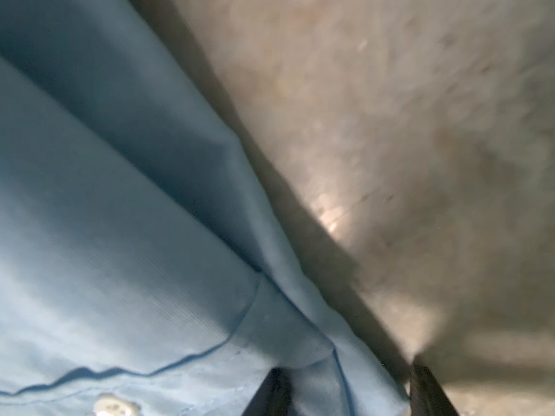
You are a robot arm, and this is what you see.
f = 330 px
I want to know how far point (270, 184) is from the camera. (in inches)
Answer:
3.3 in
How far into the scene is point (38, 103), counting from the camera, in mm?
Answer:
77 mm
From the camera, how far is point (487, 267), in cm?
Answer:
6.7 cm
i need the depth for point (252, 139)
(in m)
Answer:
0.079 m
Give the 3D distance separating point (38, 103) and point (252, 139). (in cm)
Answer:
4.2 cm
